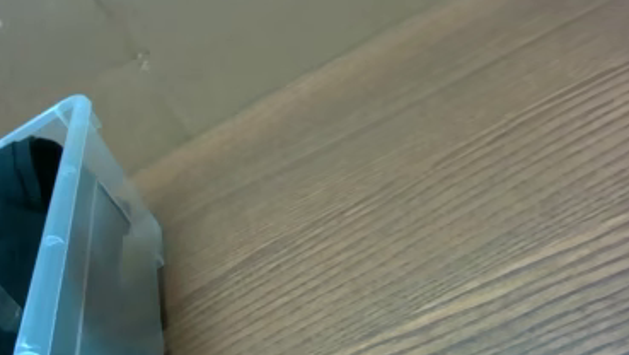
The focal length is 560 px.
Input: Is the spot at pixel (621, 224) at less than 20cm from the camera?
Output: nope
Input: Depth to the spot at pixel (617, 296), please. In centimetres, please. Number only.
Output: 26.4
Input: Guess how far the spot at pixel (173, 250) is from the lens. In centimetres, please. Number only.
Output: 47.0
Input: From where this photo was taken, how far away is the spot at pixel (488, 198)? In centimetres, please. Number only.
Output: 35.0
Input: Please tell me the depth of the spot at pixel (561, 11) as seen from the camera. In centimetres, please. Number only.
Output: 48.5
Input: How far off is the spot at pixel (558, 0) from whoever took this picture? In centimetres, please. Number only.
Output: 50.0
Input: please estimate depth for the spot at pixel (594, 7)
In centimetres, please. Number only.
Output: 46.6
